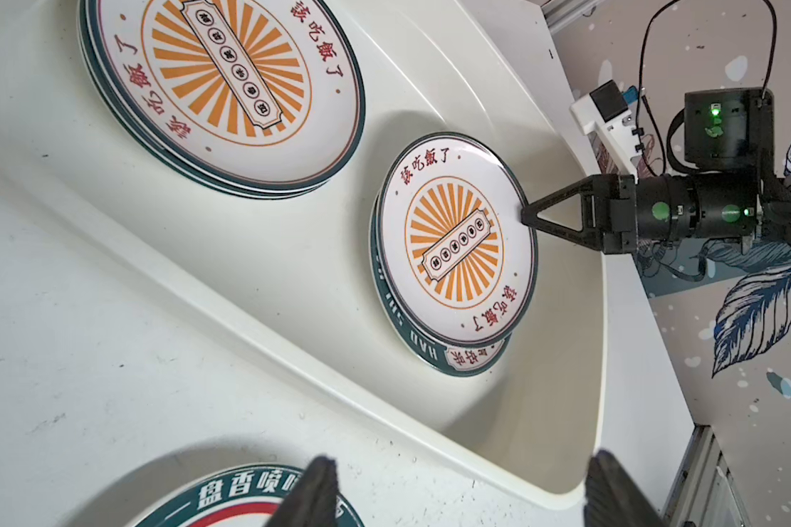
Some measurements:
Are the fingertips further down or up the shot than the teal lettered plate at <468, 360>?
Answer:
down
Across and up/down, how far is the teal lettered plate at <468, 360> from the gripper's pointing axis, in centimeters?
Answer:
1.0cm right, 20.7cm down
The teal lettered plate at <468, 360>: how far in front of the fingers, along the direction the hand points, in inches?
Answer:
approx. 9.6in
